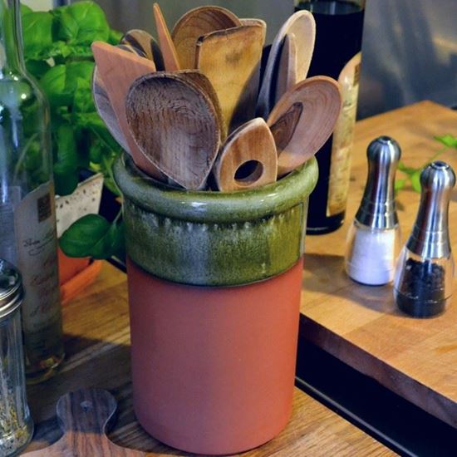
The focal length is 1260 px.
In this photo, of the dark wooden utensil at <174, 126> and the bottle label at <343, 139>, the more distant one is the bottle label.
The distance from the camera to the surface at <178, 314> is 97 centimetres.
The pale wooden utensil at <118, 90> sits 94 centimetres from the camera.
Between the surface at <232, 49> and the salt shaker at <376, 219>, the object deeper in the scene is the salt shaker at <376, 219>.
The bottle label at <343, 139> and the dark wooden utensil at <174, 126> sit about 42 centimetres from each other.
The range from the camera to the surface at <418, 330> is 115 centimetres.
